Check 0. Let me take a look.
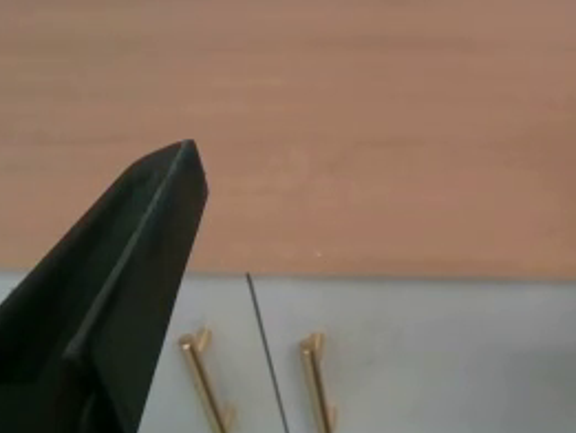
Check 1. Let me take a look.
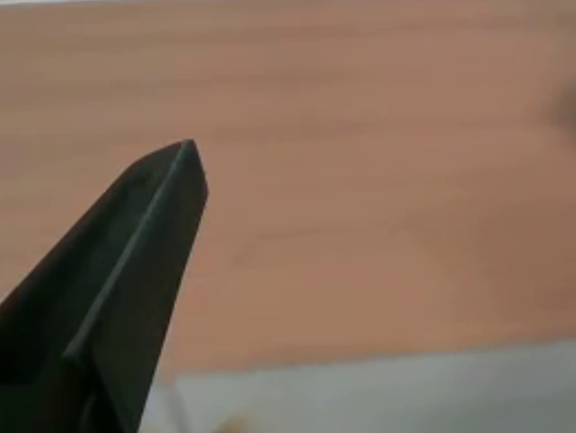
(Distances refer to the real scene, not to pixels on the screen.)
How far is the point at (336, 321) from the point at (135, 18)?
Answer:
~55.0 cm.
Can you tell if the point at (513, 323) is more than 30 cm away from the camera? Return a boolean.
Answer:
True
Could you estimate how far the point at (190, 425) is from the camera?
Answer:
~51.7 cm.
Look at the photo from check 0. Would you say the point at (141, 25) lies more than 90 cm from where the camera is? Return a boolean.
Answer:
False
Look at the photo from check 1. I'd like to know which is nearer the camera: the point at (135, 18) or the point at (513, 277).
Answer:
The point at (513, 277).
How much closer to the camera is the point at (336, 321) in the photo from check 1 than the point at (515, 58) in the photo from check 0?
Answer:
8.6 cm.
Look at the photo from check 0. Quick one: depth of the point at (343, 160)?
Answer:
~48.7 cm.
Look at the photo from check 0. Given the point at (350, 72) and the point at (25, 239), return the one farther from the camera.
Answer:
The point at (350, 72).
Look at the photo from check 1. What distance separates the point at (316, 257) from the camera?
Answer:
~52.6 cm.
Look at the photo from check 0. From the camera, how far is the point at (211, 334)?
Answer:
~48.7 cm.
